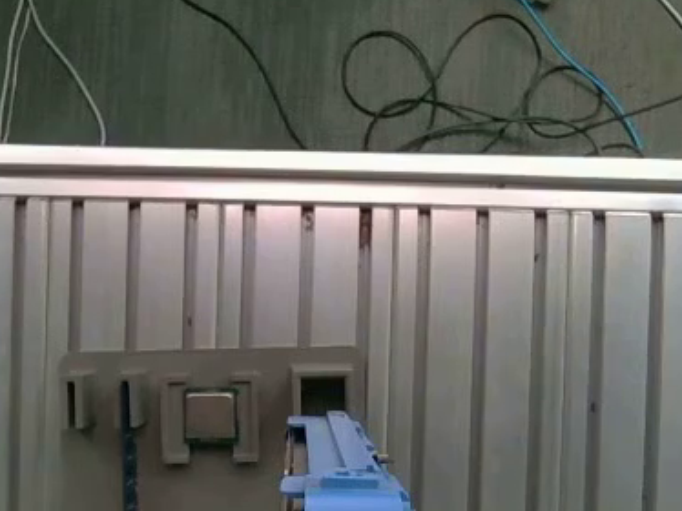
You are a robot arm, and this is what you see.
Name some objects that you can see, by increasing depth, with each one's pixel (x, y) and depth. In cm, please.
silver square block: [210, 417]; 48.0 cm
black cable: [445, 119]; 134.1 cm

